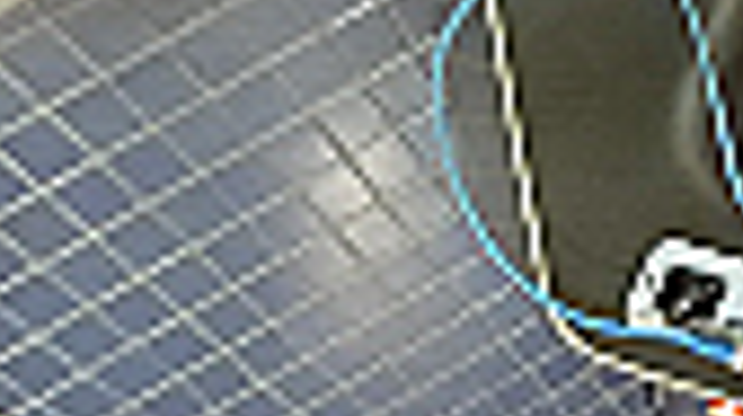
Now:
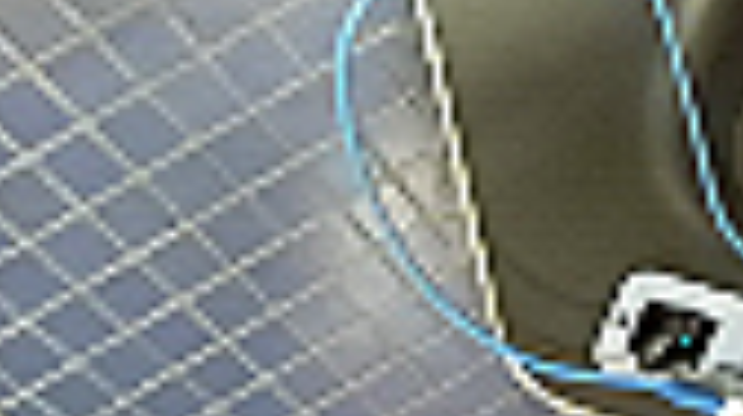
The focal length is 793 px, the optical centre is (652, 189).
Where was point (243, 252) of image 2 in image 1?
[243, 270]
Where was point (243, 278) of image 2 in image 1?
[242, 296]
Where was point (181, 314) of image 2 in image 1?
[182, 327]
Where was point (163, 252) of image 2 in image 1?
[170, 270]
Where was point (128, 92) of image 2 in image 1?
[138, 130]
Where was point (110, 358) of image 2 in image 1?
[118, 368]
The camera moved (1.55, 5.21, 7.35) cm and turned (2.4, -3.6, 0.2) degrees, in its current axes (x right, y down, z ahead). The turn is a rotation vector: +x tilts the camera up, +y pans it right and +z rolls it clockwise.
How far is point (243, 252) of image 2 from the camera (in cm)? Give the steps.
In image 1: (243, 270)
Lens distortion: small
With the camera's turn undone = (243, 270) rotated by (-2.4, 3.6, -0.2) degrees = (303, 302)
Disparity in x = 303 − 243 = 60 px
Pixels from centre = 303 − 652 = -349 px
Depth = (focal length × move right − pixels from centre × move ahead) / disparity = (793 × 1.55 − (-349) × 7.35) / 60 = (1229.15 − (-2565.15)) / 60 = 3794.3 / 60 = 63.2 cm
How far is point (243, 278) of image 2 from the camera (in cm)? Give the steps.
In image 1: (242, 296)
Lens distortion: small
With the camera's turn undone = (242, 296) rotated by (-2.4, 3.6, -0.2) degrees = (301, 328)
Disparity in x = 301 − 243 = 58 px
Pixels from centre = 301 − 652 = -351 px
Depth = (focal length × move right − pixels from centre × move ahead) / disparity = (793 × 1.55 − (-351) × 7.35) / 58 = (1229.15 − (-2579.85)) / 58 = 3809 / 58 = 65.7 cm
